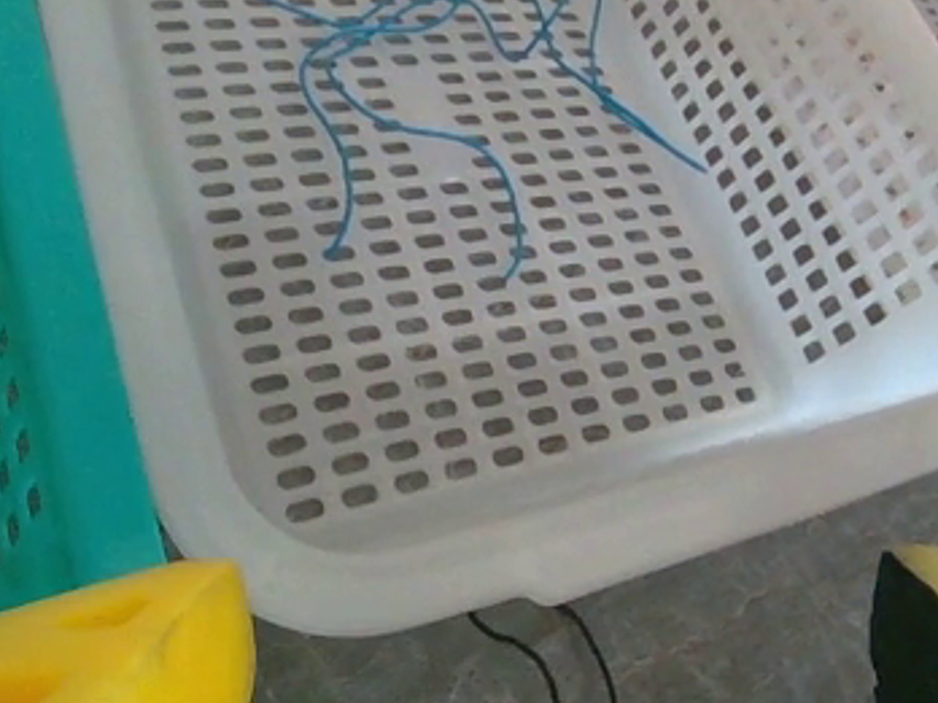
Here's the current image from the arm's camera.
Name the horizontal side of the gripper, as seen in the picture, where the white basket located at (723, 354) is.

right

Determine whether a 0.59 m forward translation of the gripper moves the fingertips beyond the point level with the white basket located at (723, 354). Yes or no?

yes

